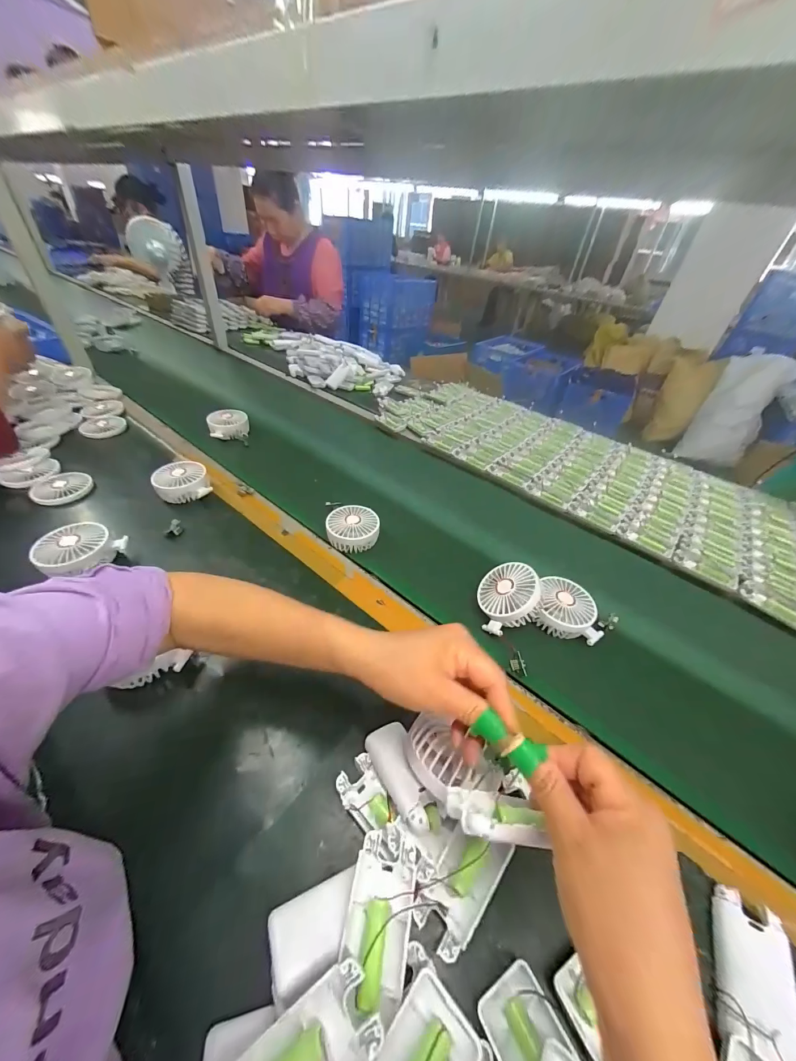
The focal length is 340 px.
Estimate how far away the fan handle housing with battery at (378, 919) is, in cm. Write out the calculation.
Opposite edges: (389, 825), (366, 1018)
Actual size ≈ 14.1 cm
Size in the image = √((389 - 366)² + (1018 - 825)²) = 194 px
Depth = focal length · actual size / size in the image = 340 · 14.1 / 194 = 24.7 cm
